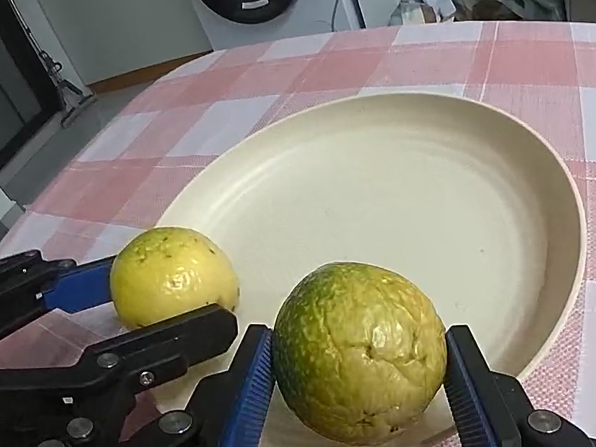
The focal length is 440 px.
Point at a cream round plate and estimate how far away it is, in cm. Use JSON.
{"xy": [438, 190], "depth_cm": 20.6}
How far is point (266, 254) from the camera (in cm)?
21.0
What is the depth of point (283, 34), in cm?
138.4
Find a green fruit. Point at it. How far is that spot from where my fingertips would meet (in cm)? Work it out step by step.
Where the fingertips would meet: at (361, 355), depth ≈ 12.9 cm
Green fruit: at (359, 338), depth ≈ 9.4 cm
Forward = object depth - fingertip depth = 9.4 - 12.9 = -3.5 cm
Right of the fingertips ≈ -0.1 cm
Down from the fingertips ≈ -1.4 cm
Straight-line distance = √(forward² + right² + down²) = √((-3.5)² + (-0.1)² + (-1.4)²) = 3.8 cm
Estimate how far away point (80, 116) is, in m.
2.135
